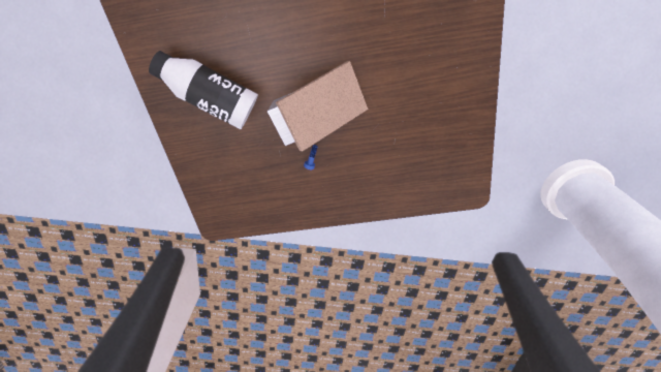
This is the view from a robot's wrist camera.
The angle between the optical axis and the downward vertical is 30 degrees.
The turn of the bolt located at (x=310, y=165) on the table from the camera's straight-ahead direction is 15 degrees.
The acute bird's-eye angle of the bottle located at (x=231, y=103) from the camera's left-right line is 30 degrees.
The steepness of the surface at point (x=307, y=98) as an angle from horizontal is 33 degrees.
